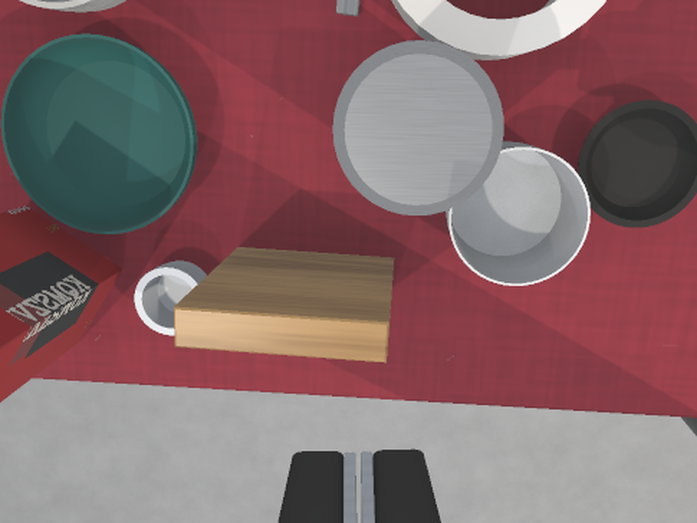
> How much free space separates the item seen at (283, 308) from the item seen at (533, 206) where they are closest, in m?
0.03 m
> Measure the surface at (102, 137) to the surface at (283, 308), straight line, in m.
0.15 m
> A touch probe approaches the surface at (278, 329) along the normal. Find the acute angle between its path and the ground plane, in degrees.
90°
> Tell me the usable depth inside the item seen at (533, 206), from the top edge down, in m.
0.05 m
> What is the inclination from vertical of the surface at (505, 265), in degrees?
2°
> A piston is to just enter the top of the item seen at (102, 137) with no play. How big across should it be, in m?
0.09 m
